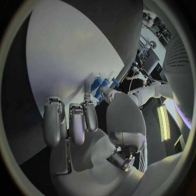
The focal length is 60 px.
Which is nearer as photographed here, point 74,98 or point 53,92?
point 53,92

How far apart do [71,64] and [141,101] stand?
44.5cm

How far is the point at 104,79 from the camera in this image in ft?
0.480

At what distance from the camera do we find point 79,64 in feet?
0.263

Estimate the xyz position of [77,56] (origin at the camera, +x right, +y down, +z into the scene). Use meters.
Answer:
(-0.027, -0.047, 0.066)

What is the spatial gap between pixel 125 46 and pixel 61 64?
20.0cm

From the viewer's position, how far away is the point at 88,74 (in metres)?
0.113

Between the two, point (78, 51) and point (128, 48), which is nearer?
point (78, 51)

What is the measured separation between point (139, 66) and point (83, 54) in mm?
811

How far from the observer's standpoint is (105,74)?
0.179 metres

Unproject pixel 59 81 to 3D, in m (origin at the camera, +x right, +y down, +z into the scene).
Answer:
(-0.055, -0.019, 0.070)

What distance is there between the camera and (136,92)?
0.344m

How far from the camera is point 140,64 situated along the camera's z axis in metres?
0.526

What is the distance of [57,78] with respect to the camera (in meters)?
0.064

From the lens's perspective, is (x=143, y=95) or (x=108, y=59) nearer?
(x=108, y=59)

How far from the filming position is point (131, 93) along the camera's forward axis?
1.190ft

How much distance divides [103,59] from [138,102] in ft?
1.214

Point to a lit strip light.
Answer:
[163,121]
